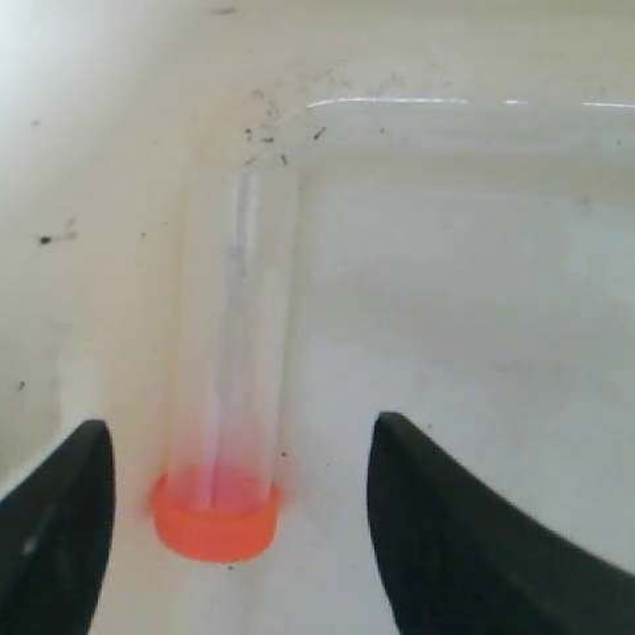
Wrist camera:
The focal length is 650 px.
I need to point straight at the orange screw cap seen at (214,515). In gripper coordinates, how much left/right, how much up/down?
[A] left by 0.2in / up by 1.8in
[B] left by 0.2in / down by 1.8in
B
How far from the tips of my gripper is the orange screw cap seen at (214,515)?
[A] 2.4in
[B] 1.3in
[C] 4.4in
A
